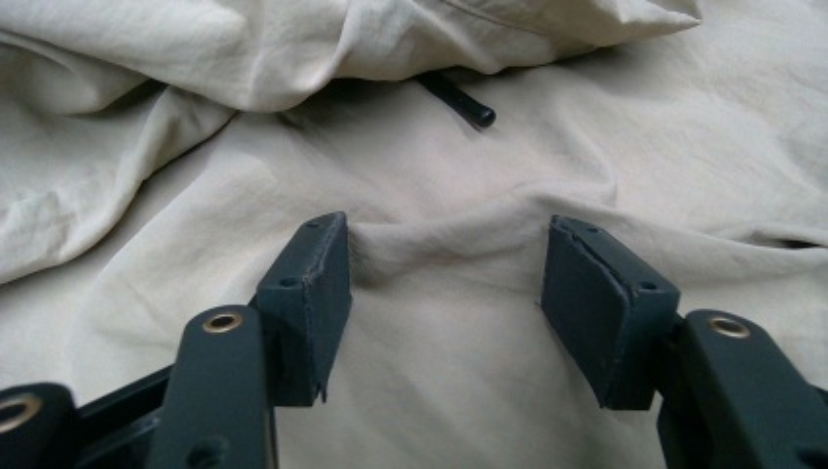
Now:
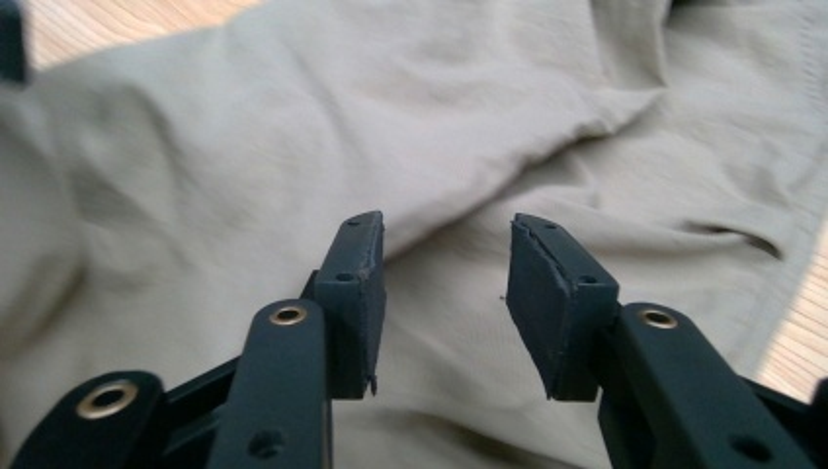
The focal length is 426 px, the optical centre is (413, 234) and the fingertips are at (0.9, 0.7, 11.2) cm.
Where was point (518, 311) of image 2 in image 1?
[560, 318]
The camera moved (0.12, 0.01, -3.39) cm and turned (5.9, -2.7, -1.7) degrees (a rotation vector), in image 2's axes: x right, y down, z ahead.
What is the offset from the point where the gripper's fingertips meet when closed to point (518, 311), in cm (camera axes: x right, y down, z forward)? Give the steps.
In image 1: (560, 318)
Lens distortion: small
Corrected for the turn = (560, 318) rotated by (-5.9, 2.7, 1.7) degrees = (584, 372)
Disparity in x = 584 - 518 = 66 px
Pixels from centre = 584 - 413 = 171 px
Depth = (focal length * move right - pixels from centre * move ahead) / disparity = (426 * 0.12 - 171 * (-3.39)) / 66 = (51.12 - (-579.69)) / 66 = 630.81 / 66 = 9.6 cm
Right of the camera = (x - centre x) * depth / focal length = (518 - 413) * 9.6 / 426 = 2.4 cm
Down from the camera = (y - centre y) * depth / focal length = (311 - 234) * 9.6 / 426 = 1.7 cm
Offset = (right, down, depth) - fingertips = (2.4, 1.7, 9.6) - (0.9, 0.7, 11.2) = (1.5, 1.0, -1.6) cm
Is that point where the fingertips would close? yes
